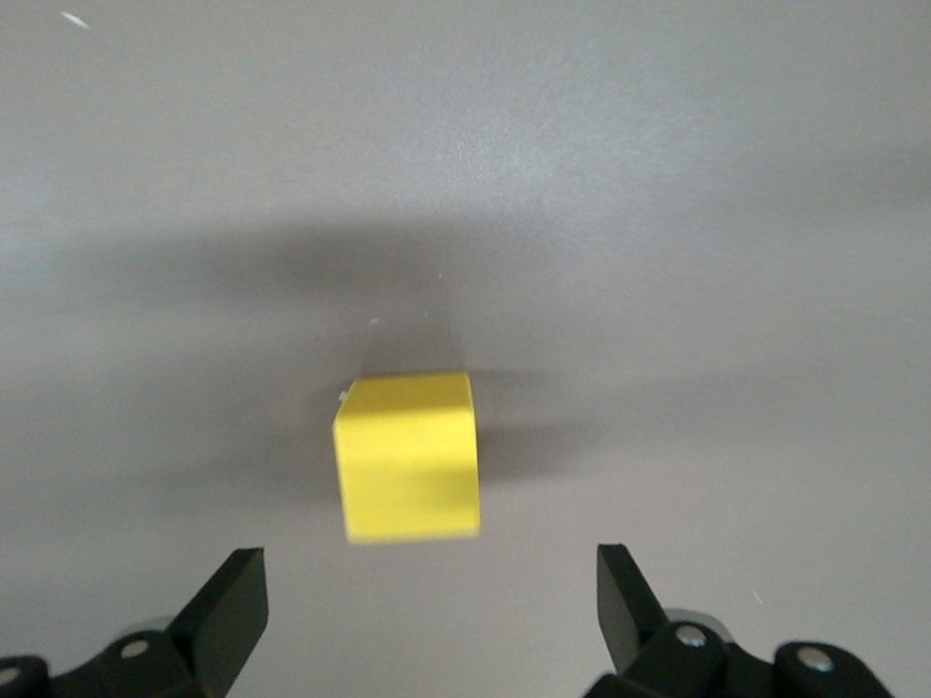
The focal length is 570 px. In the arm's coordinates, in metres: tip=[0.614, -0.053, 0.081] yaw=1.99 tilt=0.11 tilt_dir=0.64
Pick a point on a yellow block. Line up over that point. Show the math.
Yellow block: pixel (402, 428)
Going straight down, the gripper lands at: (435, 484)
Error right in the picture ≈ -0.011 m
Error up in the picture ≈ 0.022 m
Picture right, in the arm's axes = (cos(yaw), sin(yaw)) = (cos(1.99), sin(1.99)) = (-0.407, 0.913)
Picture up, in the arm's axes = (-sin(yaw), cos(yaw)) = (-0.913, -0.407)
Move = error right × picture right + error up × picture up = -0.011 × (-0.407, 0.913) + 0.022 × (-0.913, -0.407) = (-0.016, -0.019) m
Goal = tip + move = (0.614, -0.053) + (-0.016, -0.019) = (0.598, -0.072) m
Length of the move = √((-0.016)² + (-0.019)²) = 0.025 m
Lined up before the move (within 0.02 m)? 0.025 ≥ 0.02, so no
